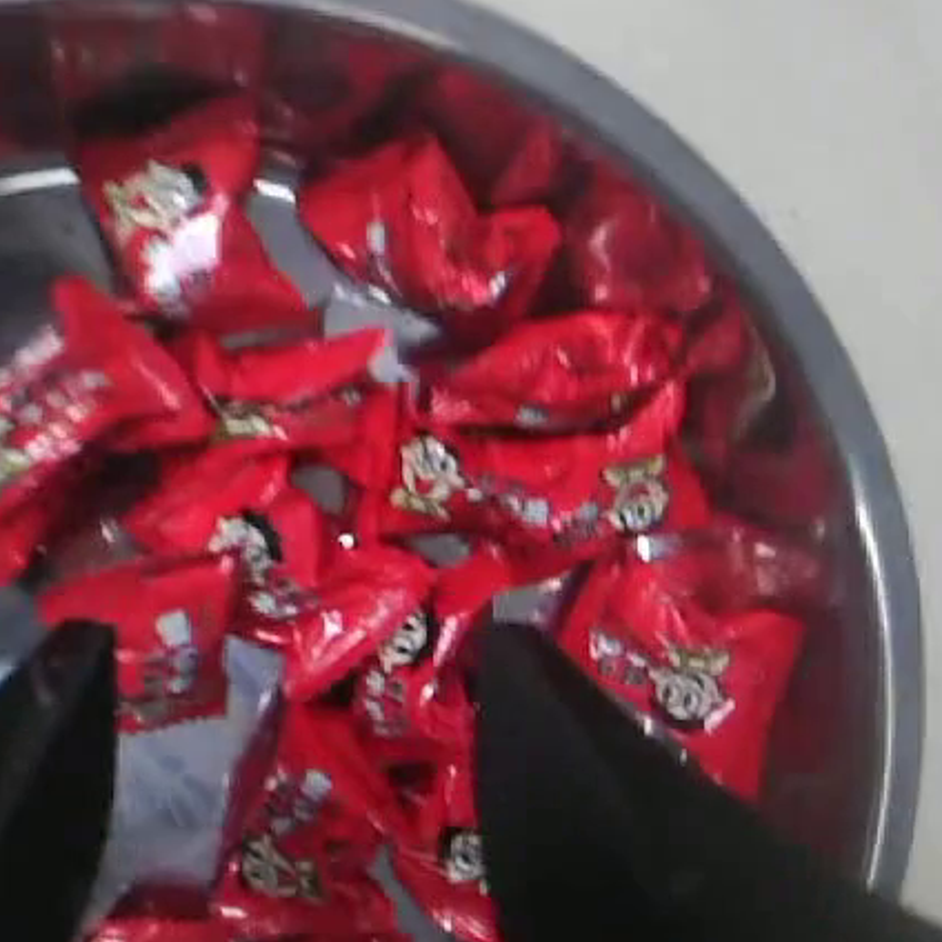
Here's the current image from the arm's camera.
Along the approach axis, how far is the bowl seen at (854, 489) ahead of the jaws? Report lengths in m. 0.05
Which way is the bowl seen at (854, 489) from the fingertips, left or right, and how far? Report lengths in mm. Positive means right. 85
